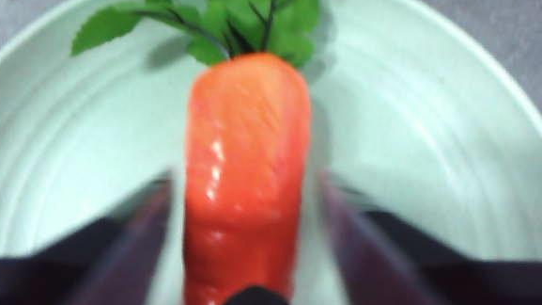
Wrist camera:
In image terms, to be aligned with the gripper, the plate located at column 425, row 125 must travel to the left.
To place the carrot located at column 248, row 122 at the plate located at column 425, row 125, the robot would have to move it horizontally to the right in the image.
